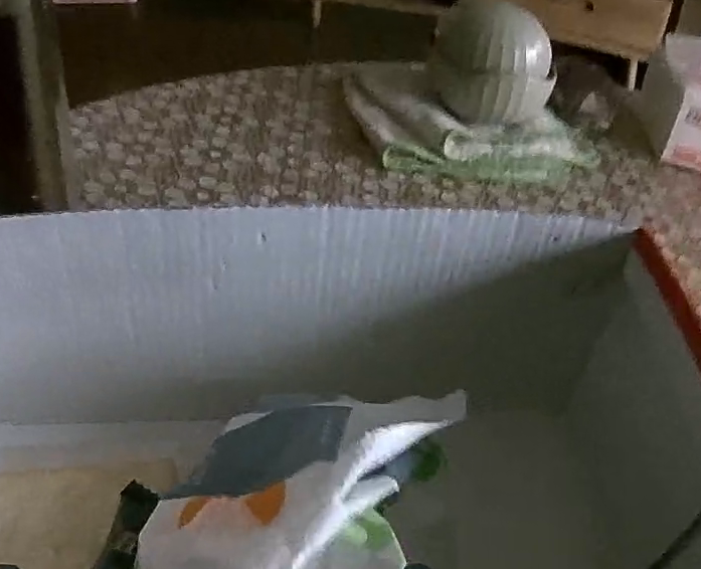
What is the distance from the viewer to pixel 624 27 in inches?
62.68

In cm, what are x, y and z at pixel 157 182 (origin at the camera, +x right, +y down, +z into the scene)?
(-11.2, -6.2, 43.4)

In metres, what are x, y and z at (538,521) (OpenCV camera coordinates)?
(0.078, 0.092, 0.288)

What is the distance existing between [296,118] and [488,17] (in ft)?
0.49

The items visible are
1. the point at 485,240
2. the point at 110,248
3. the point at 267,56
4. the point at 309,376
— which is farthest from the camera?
the point at 267,56

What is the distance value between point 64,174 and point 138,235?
14.8cm

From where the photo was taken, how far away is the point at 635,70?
1676 mm

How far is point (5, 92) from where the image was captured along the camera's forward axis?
1.001 ft

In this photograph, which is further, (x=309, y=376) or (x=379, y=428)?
(x=309, y=376)

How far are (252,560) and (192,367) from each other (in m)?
0.11

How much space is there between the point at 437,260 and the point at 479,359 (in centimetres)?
5.5

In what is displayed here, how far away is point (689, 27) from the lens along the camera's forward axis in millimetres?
1590

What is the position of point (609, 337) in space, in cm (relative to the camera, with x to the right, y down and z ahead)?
(10.4, 1.8, 28.8)

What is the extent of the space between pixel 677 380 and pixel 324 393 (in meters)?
0.14

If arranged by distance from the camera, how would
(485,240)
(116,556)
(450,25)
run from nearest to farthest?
1. (116,556)
2. (485,240)
3. (450,25)

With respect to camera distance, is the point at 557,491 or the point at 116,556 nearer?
the point at 116,556

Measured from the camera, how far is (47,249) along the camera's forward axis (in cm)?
23.6

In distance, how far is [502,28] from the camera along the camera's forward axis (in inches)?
18.77

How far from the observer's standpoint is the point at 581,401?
0.31 metres

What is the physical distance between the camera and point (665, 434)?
247mm

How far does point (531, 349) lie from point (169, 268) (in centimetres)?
14.7

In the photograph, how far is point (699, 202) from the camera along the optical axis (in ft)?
1.68

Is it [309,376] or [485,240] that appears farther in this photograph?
[309,376]
